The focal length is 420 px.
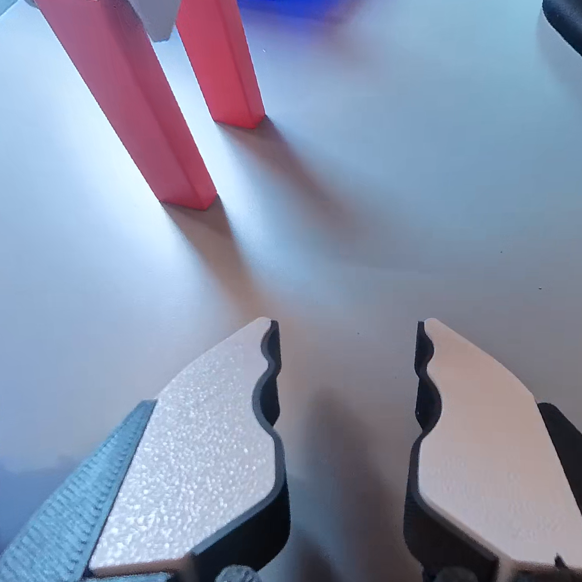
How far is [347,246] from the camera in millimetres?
202

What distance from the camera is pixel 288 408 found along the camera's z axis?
0.526ft

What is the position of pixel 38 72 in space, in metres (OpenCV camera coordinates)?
(-0.161, -0.138, 0.337)

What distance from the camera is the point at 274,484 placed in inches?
2.76

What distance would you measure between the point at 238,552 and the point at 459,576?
34 mm

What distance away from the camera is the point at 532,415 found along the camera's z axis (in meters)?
0.079

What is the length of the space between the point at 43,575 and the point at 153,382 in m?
0.121

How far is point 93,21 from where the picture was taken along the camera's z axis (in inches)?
6.61

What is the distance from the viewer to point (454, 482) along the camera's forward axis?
67 mm

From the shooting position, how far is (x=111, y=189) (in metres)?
0.255

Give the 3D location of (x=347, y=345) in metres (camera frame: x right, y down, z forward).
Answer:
(0.025, 0.025, 0.171)

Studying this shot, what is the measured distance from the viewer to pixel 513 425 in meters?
0.078

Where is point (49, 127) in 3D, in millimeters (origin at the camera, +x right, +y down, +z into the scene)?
(-139, -92, 297)

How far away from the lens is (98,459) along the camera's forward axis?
0.080 metres
